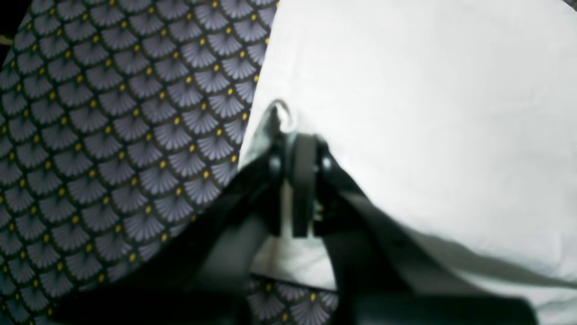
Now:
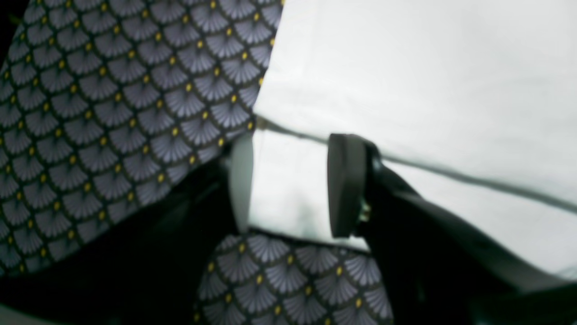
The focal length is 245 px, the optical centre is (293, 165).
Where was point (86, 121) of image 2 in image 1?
[76, 153]
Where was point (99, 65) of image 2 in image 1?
[90, 97]
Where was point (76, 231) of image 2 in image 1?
[64, 262]
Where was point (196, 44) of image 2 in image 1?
[185, 80]
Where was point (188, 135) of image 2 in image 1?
[175, 167]
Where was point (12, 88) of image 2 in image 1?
[3, 118]
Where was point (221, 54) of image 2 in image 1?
[208, 89]
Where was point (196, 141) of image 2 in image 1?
[183, 173]
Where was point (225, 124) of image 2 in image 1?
[211, 157]
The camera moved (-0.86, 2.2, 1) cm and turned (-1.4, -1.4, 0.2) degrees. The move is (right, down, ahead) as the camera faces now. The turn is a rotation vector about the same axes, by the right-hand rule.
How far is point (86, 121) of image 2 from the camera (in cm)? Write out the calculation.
Same point in image 1: (76, 153)
Lens distortion: small
Without the rotation = (76, 153) rotated by (1.4, 1.4, -0.2) degrees = (86, 148)
Shift in y = 148 - 121 = 27 px
Pixels from centre = 148 - 165 = -17 px
Depth = (focal length × move down - pixels from centre × move ahead) / shift = (245 × 2.2 - (-17) × 1) / 27 = (539 - (-17)) / 27 = 556 / 27 = 20.6 cm
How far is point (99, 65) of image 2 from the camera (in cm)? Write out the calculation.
Same point in image 1: (90, 97)
Lens distortion: small
Without the rotation = (90, 97) rotated by (1.4, 1.4, -0.2) degrees = (98, 93)
Shift in y = 93 - 65 = 28 px
Pixels from centre = 93 - 165 = -72 px
Depth = (focal length × move down - pixels from centre × move ahead) / shift = (245 × 2.2 - (-72) × 1) / 28 = (539 - (-72)) / 28 = 611 / 28 = 21.8 cm
